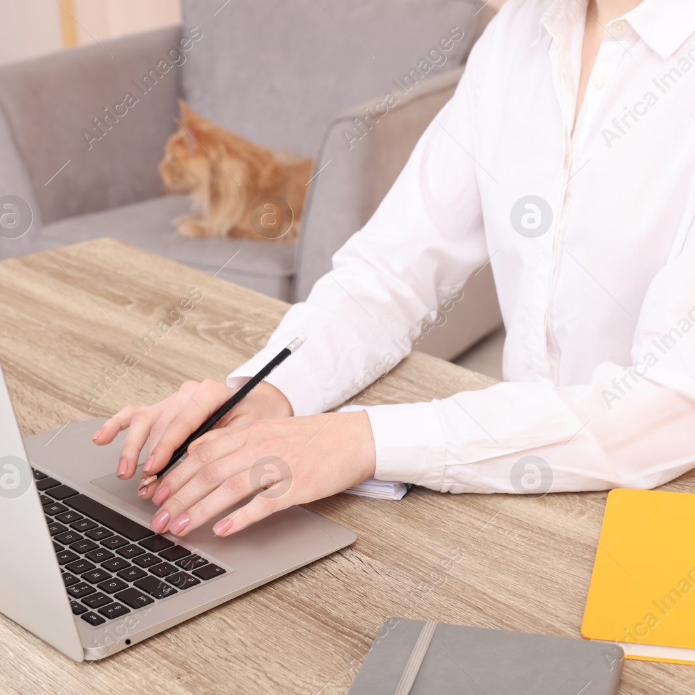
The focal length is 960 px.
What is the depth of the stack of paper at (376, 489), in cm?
77.1
